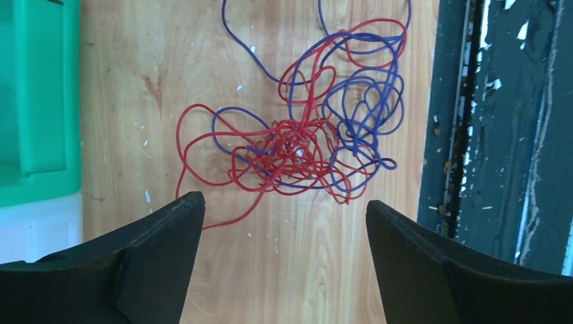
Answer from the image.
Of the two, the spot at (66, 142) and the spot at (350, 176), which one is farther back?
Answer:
the spot at (350, 176)
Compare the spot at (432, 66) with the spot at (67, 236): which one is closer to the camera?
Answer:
the spot at (67, 236)
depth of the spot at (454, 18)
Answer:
25.1 cm
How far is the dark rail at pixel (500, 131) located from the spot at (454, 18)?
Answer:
10.0 cm
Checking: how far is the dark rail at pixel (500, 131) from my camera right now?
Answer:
26.8 cm
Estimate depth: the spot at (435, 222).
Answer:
28.7 cm
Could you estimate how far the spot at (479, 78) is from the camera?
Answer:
25.6 cm
